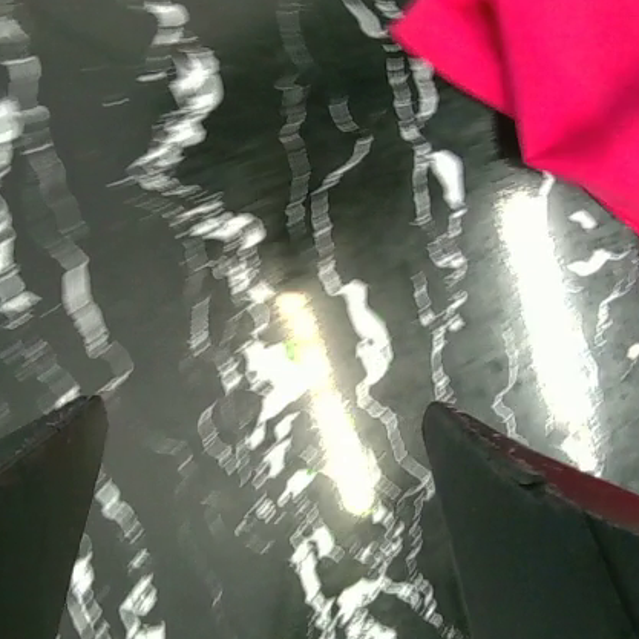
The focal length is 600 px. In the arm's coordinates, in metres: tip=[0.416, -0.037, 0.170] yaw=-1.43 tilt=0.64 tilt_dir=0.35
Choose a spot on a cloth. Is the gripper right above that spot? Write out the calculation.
Cloth: at (622, 69)
Where the gripper would land: (316, 305)
Gap right in the image ≈ 0.125 m
Gap up in the image ≈ 0.105 m
Image right, in the arm's axes = (cos(yaw), sin(yaw)) = (cos(-1.43), sin(-1.43)) = (0.140, -0.990)
Image up, in the arm's axes = (-sin(yaw), cos(yaw)) = (0.990, 0.140)
Move = gap right × image right + gap up × image up = 0.125 × (0.140, -0.990) + 0.105 × (0.990, 0.140) = (0.121, -0.109) m
Target = tip + move = (0.416, -0.037) + (0.121, -0.109) = (0.537, -0.146) m
Distance to move = √(0.121² + (-0.109)²) = 0.163 m
Lined up (within 0.02 m)? 0.163 ≥ 0.02, so no
